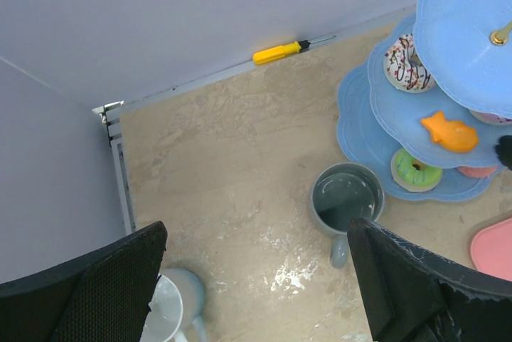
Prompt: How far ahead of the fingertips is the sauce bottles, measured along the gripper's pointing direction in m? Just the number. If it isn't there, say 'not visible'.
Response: not visible

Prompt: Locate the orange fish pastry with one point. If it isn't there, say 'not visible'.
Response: (449,132)

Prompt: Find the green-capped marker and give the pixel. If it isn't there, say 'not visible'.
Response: not visible

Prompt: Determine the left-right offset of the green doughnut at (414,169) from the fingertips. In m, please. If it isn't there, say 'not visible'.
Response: right 0.192

